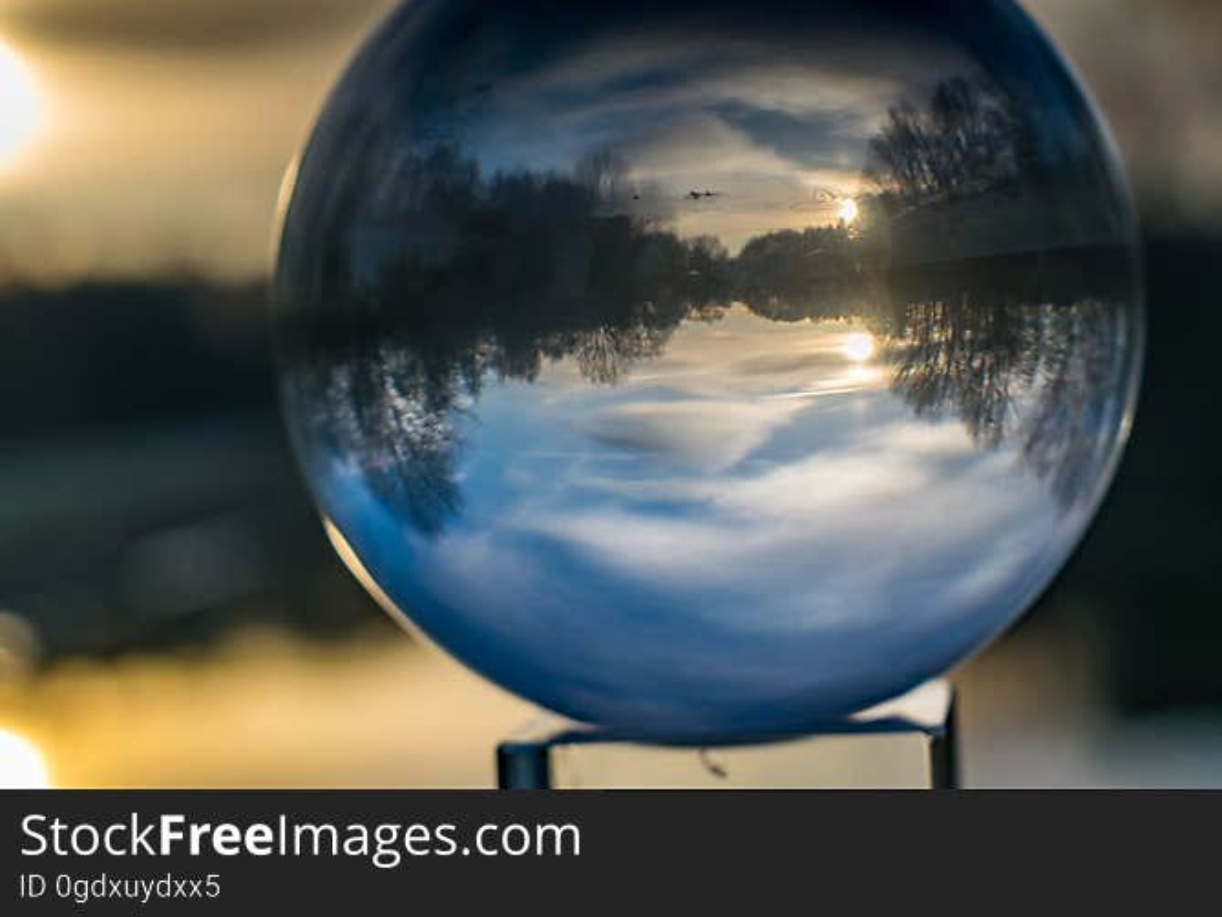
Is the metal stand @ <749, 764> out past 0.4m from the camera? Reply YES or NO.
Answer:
NO.
